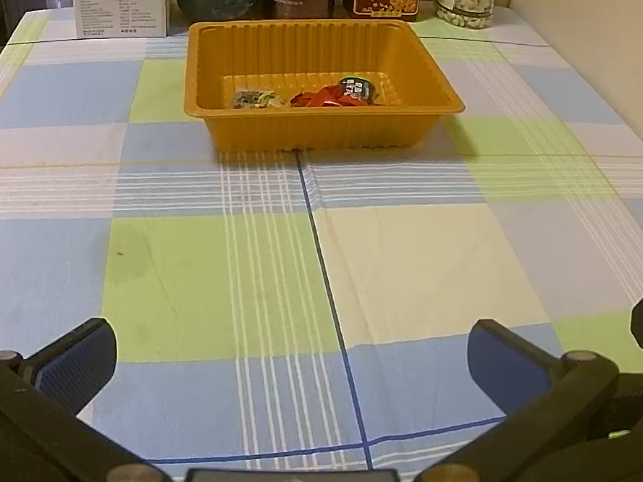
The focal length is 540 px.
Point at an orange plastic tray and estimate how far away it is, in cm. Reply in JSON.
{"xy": [284, 59], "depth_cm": 65.5}
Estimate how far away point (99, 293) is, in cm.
39.4
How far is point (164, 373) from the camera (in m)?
0.349
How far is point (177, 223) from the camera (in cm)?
46.0
